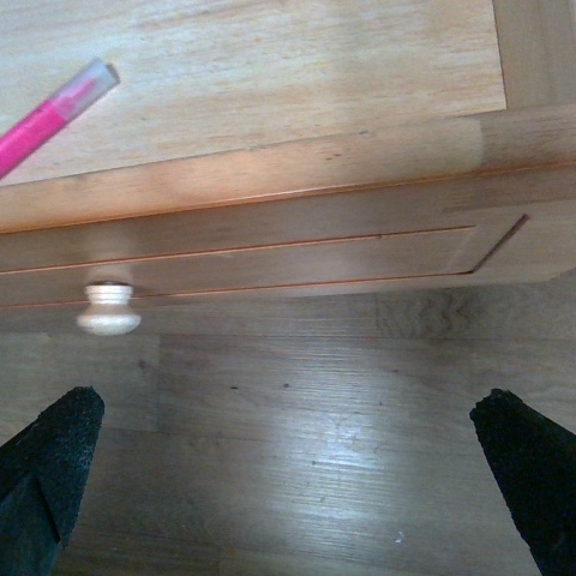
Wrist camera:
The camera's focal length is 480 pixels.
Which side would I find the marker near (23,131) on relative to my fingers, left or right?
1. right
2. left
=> 2
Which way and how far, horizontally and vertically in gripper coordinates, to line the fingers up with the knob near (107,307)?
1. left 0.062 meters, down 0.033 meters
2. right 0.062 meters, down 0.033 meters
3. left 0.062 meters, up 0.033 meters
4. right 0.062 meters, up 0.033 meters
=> 1
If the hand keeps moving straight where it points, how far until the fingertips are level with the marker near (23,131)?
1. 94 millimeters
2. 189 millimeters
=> 2
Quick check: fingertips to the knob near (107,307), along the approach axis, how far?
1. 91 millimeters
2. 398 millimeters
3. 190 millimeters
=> 1
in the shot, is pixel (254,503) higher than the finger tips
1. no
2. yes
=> 1
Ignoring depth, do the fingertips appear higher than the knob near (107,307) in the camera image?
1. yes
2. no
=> 2
